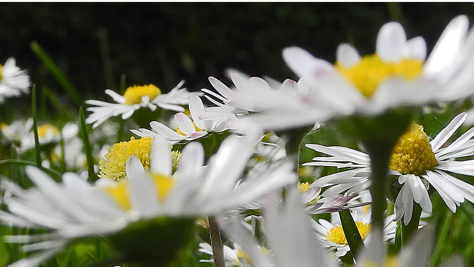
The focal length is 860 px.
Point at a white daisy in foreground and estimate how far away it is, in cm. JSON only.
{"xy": [136, 197], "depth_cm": 6.3}
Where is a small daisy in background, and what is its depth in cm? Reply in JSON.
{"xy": [138, 103], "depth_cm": 15.4}
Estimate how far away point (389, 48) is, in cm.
7.4
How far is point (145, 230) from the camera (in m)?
0.065
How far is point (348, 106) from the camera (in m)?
0.063
